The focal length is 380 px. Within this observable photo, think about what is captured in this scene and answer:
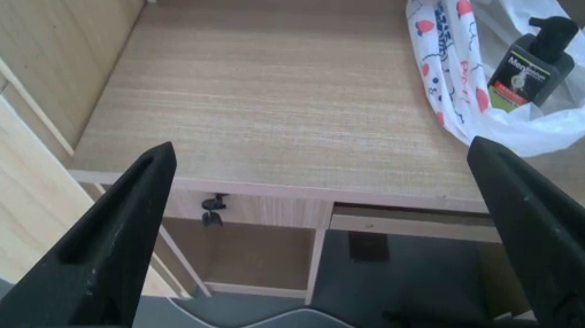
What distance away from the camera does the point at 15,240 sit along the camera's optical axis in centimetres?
64.6

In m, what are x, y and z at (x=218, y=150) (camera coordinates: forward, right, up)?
(0.432, -0.084, 0.014)

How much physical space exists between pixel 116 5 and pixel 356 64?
1.084 feet

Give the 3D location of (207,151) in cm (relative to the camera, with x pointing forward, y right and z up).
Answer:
(43.0, -9.7, 1.3)

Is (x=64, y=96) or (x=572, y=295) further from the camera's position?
(x=64, y=96)

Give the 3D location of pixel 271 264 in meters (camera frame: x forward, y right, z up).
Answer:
(0.921, -0.052, -0.245)

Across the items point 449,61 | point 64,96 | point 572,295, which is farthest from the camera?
point 449,61

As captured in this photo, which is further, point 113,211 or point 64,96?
point 64,96

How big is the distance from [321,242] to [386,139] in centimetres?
23.6

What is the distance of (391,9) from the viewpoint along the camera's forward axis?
0.588 metres

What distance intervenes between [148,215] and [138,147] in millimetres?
355

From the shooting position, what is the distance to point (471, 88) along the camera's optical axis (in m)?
0.413

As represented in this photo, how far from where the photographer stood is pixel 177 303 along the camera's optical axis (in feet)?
3.179

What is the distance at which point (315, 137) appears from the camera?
44.7 cm

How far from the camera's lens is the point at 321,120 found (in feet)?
1.511

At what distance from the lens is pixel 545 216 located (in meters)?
0.094

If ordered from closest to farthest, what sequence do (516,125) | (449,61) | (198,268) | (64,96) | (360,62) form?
1. (516,125)
2. (64,96)
3. (449,61)
4. (360,62)
5. (198,268)

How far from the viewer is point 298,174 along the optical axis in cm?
41.7

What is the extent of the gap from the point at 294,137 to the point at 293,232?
0.560m

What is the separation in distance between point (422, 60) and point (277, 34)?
204 millimetres

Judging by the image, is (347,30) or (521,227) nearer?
(521,227)

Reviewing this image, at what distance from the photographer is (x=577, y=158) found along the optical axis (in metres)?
0.448

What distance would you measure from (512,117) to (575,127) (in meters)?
0.055
